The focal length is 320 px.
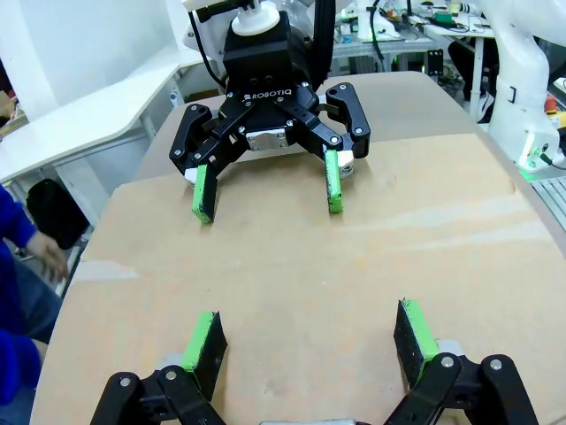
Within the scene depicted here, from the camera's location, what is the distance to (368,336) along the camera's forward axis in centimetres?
13.7

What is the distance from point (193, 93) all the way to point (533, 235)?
321.2 cm

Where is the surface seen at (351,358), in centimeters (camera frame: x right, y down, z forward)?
(3.0, 6.2, 13.1)

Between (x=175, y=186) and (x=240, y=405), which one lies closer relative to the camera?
(x=240, y=405)

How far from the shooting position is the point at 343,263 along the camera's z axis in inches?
6.72

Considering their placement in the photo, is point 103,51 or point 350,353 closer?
point 350,353

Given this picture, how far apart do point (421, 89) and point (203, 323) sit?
0.615m

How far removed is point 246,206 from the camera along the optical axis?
23.1 centimetres

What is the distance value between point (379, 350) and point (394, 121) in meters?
0.440

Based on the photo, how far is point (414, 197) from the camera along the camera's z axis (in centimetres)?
19.7

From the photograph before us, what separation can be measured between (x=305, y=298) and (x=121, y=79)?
2289mm

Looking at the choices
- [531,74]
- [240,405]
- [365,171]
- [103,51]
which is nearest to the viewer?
[240,405]

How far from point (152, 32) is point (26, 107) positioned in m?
1.393

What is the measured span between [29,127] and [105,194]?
2.065 feet

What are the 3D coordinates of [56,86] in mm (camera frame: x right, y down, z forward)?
(-1216, -701, 1311)

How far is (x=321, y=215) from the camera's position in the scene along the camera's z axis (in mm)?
206

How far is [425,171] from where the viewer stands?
213 millimetres

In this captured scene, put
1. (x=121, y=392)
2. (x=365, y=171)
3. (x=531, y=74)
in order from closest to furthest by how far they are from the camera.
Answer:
(x=121, y=392), (x=365, y=171), (x=531, y=74)

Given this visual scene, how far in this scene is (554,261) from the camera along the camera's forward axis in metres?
0.137

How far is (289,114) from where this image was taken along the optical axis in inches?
8.95

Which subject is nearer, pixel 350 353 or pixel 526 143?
pixel 350 353

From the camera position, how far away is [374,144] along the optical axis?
26.1 cm

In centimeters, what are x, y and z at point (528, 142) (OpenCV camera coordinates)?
(49.5, -15.1, 50.0)
